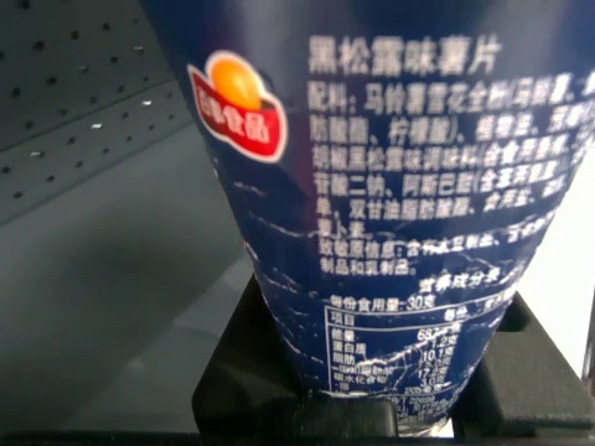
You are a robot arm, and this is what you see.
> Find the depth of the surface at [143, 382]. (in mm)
About 243 millimetres
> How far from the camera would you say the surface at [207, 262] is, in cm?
About 31.1 centimetres
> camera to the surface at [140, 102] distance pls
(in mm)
About 365 millimetres
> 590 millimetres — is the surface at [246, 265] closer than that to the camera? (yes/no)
Yes
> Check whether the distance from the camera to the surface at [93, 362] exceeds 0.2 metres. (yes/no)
Yes
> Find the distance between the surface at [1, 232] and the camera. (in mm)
About 298 millimetres
